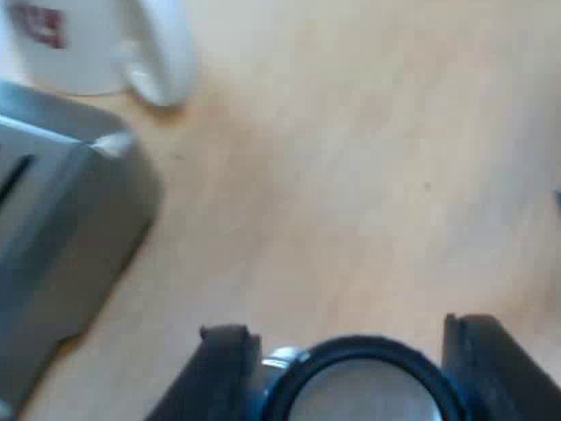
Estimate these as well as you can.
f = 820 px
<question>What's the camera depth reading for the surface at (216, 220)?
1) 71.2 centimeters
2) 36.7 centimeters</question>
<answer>2</answer>
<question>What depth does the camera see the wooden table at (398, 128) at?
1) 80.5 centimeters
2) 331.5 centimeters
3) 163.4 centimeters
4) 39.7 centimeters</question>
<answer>4</answer>
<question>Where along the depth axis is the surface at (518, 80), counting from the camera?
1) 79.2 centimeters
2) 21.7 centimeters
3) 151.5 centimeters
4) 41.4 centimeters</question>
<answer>4</answer>
